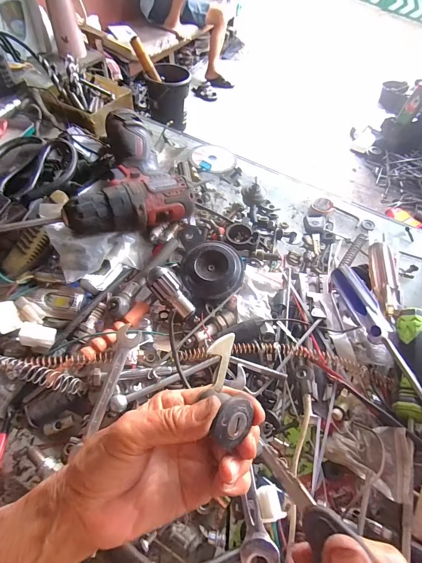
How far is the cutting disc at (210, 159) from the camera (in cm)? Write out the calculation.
Opposite edges: (190, 154), (236, 164)
Physical size: about 7.5 cm
Apparent size = sqrt((236 - 190)^2 + (164 - 154)^2) = 47 px
Focal length: about 300 px
Distance from the camera = focal length * physical size / apparent size = 300 * 7.5 / 47 = 47.9 cm
